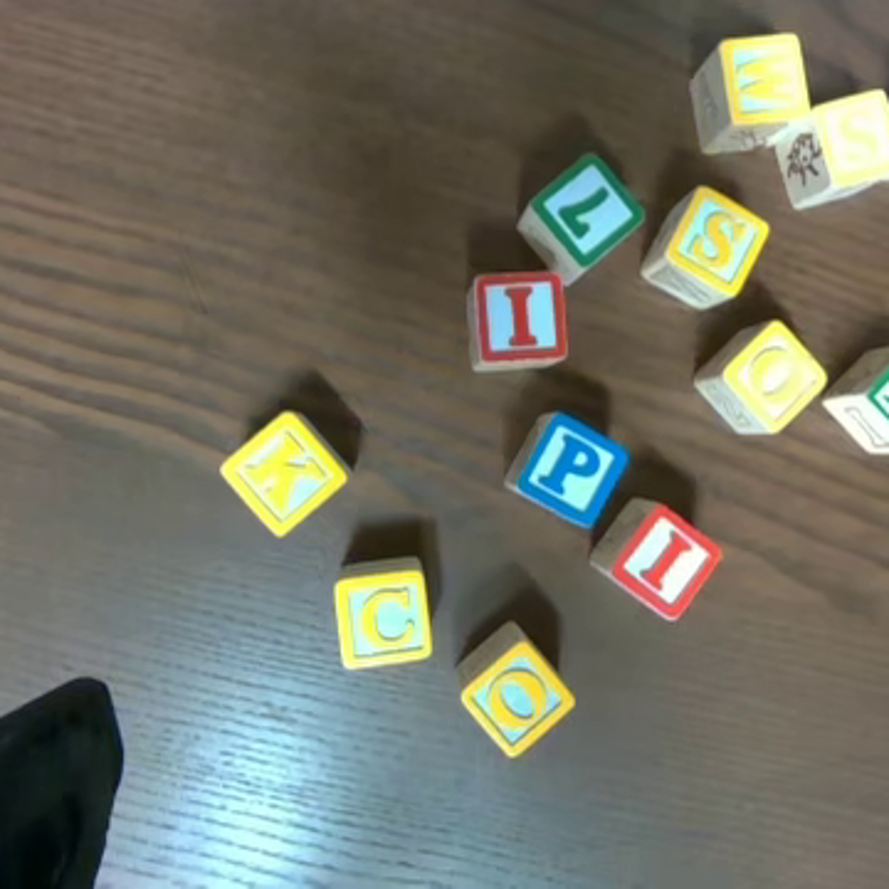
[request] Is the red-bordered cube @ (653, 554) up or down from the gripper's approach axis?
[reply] down
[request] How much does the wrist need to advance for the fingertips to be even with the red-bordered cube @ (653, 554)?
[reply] 16.0 cm
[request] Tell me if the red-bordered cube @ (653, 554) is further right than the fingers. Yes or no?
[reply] yes
